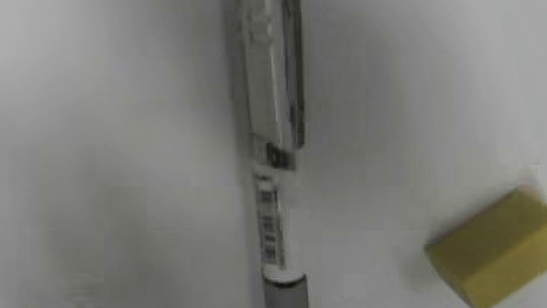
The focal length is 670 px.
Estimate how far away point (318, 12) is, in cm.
17.0
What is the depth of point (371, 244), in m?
0.193
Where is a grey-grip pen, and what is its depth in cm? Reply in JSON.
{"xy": [276, 173], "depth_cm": 17.6}
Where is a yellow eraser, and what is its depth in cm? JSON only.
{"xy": [504, 247], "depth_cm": 18.0}
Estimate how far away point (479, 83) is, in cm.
18.2
